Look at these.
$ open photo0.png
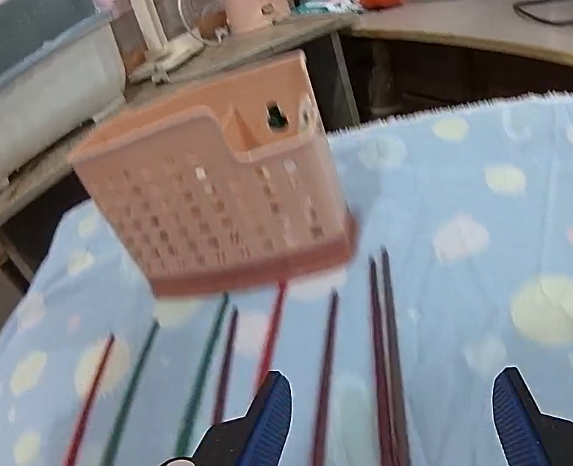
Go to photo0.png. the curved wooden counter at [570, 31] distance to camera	54.2 centimeters
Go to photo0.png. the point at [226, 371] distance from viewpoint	29.7 centimeters
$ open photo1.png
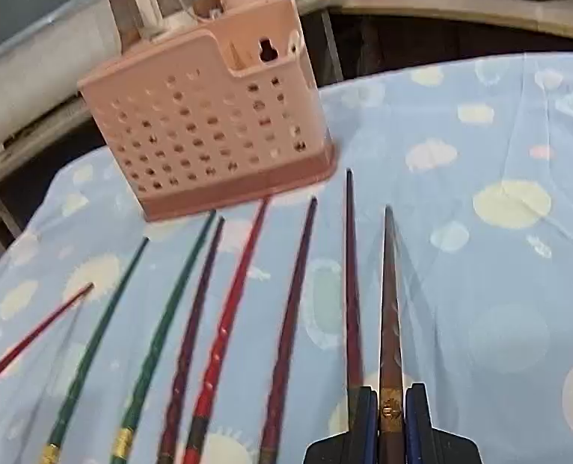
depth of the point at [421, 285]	25.0 centimeters
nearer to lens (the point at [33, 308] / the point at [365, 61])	The point at [33, 308]
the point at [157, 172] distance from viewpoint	39.4 centimeters
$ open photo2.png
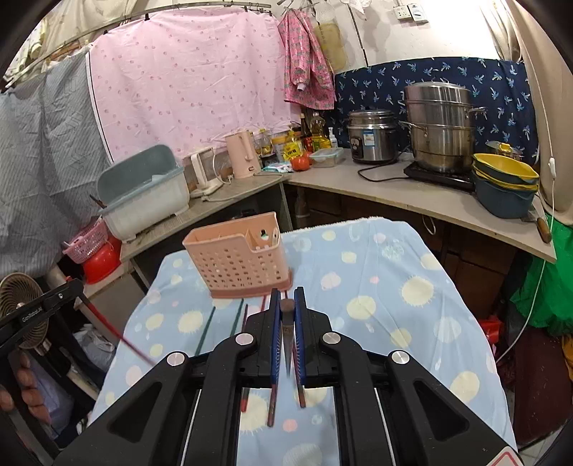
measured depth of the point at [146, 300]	49.9 centimeters
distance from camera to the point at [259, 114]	120.8 centimeters
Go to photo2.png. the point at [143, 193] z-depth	71.6 centimeters
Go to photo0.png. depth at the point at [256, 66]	31.4 centimeters
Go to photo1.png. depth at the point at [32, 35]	69.5 centimeters
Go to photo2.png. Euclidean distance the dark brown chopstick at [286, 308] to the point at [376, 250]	41.7 centimeters
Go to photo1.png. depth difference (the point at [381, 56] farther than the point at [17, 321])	66.8 centimeters
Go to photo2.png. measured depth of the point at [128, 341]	37.2 centimeters
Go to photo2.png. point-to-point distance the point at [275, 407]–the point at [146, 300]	45.1 centimeters
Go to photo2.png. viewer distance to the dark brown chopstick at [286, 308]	10.4 centimeters
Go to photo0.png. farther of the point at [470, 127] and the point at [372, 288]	The point at [470, 127]
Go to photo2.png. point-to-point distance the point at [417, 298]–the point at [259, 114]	130.7 centimeters
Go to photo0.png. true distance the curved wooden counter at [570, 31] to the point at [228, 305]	61.7 centimeters
